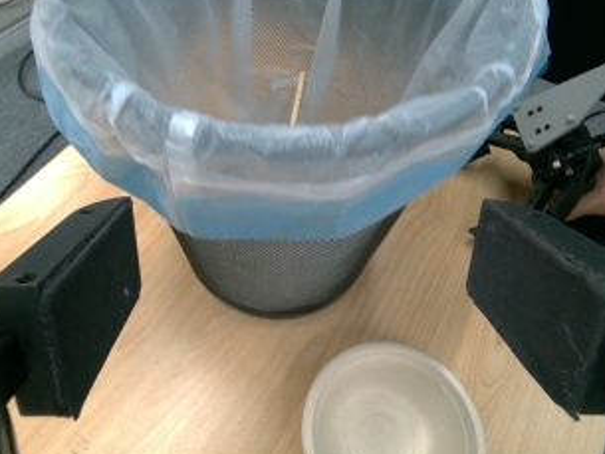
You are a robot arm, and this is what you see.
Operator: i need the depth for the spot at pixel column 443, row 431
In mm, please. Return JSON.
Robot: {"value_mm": 345}
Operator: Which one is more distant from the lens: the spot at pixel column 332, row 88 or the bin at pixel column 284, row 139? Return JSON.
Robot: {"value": "spot at pixel column 332, row 88"}
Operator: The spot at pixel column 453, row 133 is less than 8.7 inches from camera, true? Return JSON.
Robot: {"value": true}
